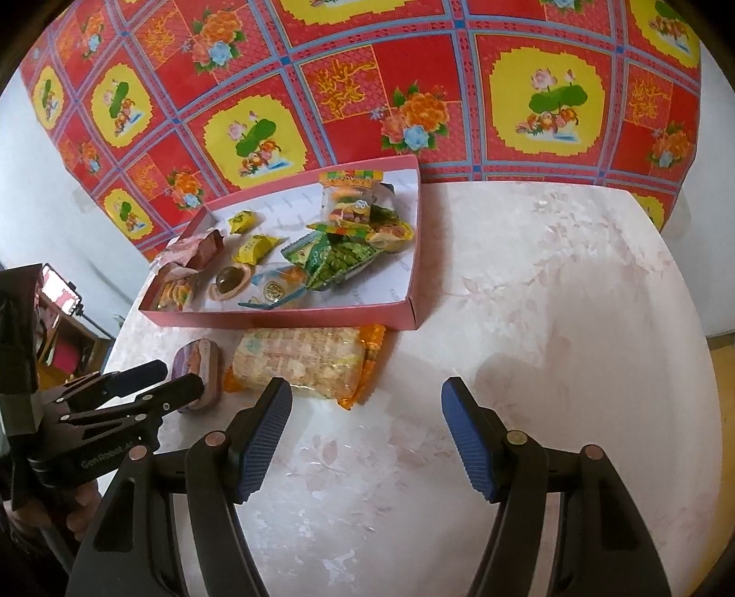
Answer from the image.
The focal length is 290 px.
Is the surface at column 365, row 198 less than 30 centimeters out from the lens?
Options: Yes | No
Yes
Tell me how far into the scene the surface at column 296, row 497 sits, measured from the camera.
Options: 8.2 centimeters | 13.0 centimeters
13.0 centimeters
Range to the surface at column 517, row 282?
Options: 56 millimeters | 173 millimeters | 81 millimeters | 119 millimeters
173 millimeters
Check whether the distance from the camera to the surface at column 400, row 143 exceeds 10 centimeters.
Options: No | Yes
Yes
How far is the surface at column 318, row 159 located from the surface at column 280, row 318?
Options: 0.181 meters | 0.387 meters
0.181 meters
